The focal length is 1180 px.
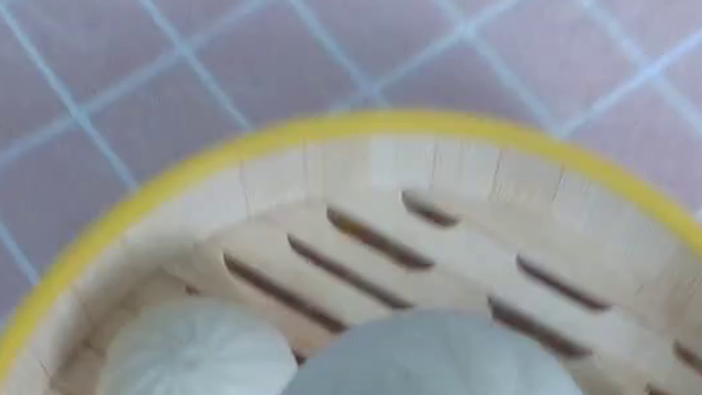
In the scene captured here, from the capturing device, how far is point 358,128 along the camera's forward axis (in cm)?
31.9

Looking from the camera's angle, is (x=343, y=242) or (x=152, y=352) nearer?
(x=152, y=352)

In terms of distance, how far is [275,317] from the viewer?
0.336m

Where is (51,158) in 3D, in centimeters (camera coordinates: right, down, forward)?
(-9.6, -1.2, 38.5)

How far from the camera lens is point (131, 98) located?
394 millimetres

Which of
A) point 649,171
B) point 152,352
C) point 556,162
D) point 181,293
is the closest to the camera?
point 152,352

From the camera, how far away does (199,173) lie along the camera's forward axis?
316 mm

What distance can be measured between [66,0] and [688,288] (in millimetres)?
228

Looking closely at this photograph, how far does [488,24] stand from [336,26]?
5.1 centimetres

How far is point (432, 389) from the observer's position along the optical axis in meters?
0.118

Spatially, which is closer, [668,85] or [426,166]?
[426,166]

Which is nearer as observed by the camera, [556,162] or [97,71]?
[556,162]

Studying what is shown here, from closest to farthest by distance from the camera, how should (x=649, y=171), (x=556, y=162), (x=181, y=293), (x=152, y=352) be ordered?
(x=152, y=352), (x=556, y=162), (x=181, y=293), (x=649, y=171)

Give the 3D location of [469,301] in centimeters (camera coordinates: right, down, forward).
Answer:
(3.4, 3.0, 33.5)

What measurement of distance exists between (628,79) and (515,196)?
3.35 inches

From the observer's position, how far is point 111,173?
38.3 cm

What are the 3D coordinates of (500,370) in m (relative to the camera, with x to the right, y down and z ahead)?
(0.015, 0.018, 0.120)

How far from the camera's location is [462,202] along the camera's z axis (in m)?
0.343

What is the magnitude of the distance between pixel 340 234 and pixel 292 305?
2.5 centimetres

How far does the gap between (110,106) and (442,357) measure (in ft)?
0.951

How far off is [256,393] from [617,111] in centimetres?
16.6

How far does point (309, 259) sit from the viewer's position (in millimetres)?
342

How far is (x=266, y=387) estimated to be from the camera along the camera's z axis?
11.60 inches
